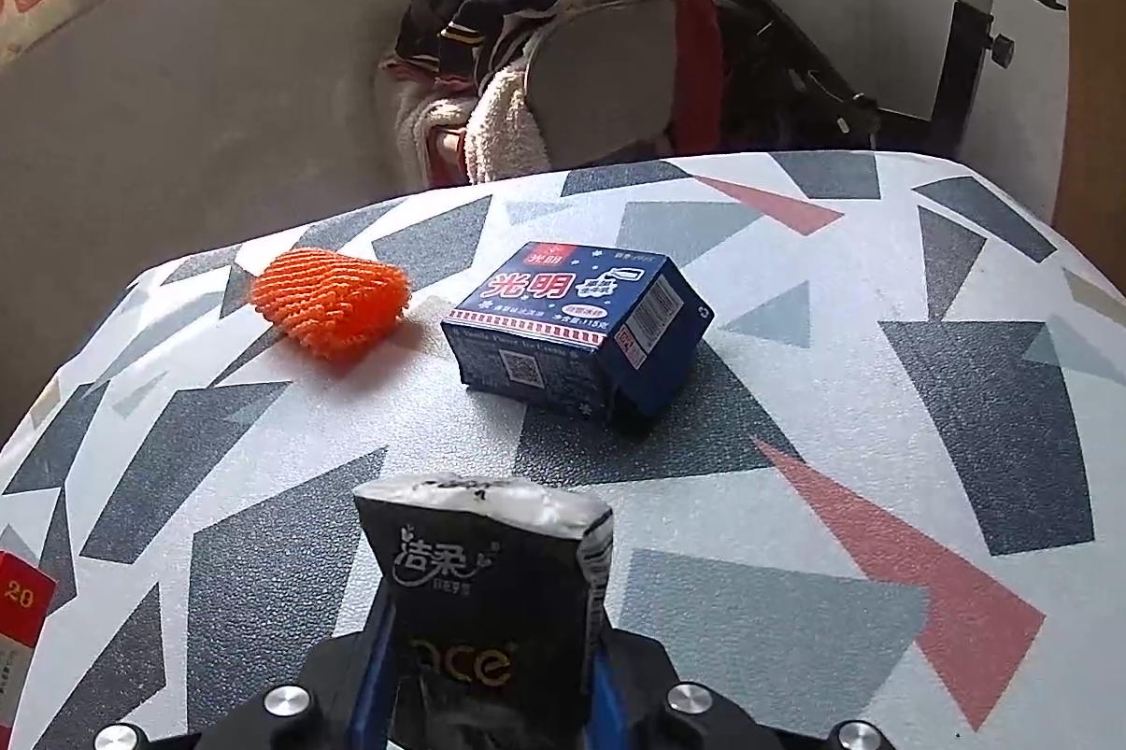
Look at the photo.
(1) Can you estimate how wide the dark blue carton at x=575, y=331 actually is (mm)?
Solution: 110 mm
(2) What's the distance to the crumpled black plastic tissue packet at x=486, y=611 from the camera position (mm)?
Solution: 98 mm
